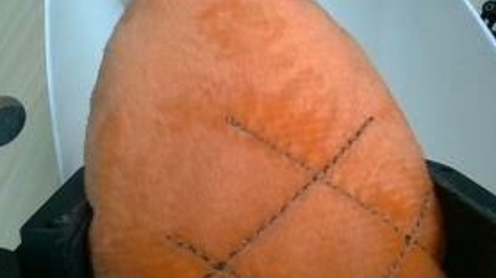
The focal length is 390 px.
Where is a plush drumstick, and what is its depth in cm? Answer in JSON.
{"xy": [266, 239], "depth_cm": 6.3}
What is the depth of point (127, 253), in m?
0.07
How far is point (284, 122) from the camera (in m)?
0.07
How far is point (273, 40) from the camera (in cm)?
6.9
